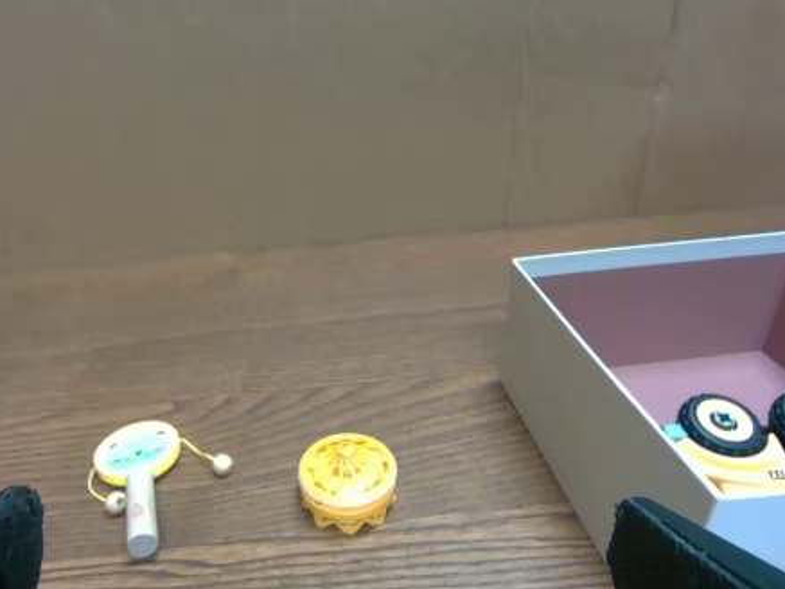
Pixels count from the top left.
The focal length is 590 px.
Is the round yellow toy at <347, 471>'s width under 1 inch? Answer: no
